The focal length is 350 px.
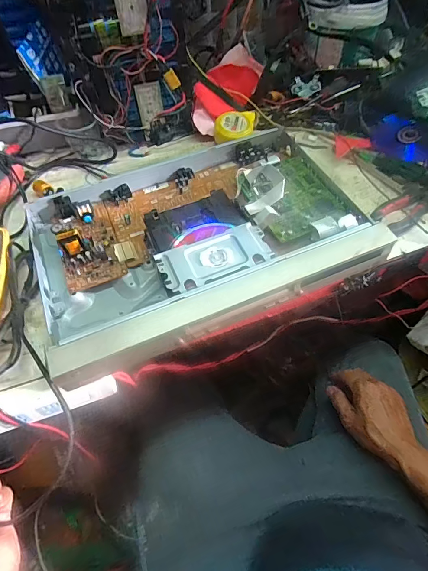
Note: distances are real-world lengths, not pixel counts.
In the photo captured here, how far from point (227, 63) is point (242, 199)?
0.922 feet

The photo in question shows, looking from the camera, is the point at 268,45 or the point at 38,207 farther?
the point at 268,45

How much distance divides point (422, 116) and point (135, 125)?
45.5 centimetres

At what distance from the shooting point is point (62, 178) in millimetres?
589

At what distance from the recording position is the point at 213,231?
1.464ft

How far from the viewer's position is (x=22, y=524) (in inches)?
24.36

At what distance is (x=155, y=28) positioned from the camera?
18.94 inches

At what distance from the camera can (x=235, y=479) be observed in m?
0.482

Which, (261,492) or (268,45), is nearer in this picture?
(261,492)

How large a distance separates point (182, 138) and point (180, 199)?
0.176 metres

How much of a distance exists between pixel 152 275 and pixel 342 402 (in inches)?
13.46

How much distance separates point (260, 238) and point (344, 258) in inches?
4.02

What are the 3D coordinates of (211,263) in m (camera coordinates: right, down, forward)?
(-0.003, -0.027, 0.415)

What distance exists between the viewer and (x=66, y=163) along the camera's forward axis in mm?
598

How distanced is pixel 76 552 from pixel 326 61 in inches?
39.26

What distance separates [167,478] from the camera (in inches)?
19.84

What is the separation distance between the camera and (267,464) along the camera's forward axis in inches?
19.64

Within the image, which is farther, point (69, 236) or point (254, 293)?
point (69, 236)

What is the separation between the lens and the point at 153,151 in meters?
0.612

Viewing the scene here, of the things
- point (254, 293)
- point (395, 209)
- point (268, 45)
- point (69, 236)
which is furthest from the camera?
point (268, 45)

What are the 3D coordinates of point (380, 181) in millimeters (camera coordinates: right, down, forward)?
(256, -160, 535)

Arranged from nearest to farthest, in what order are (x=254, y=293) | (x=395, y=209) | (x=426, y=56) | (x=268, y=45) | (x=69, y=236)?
(x=254, y=293)
(x=69, y=236)
(x=395, y=209)
(x=426, y=56)
(x=268, y=45)

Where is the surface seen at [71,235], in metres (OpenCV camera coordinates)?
(-0.182, -0.063, 0.444)
